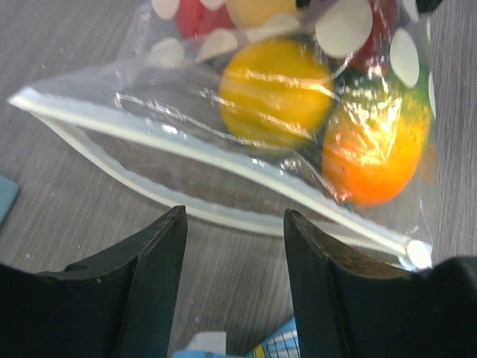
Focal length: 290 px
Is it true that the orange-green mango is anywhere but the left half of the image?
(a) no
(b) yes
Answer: b
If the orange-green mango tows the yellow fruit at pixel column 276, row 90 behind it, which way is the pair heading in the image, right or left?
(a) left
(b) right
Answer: b
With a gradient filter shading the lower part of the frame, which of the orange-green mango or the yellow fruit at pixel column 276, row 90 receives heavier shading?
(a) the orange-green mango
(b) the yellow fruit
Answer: a
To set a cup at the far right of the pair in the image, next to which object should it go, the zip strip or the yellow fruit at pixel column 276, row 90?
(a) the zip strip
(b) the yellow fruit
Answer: b
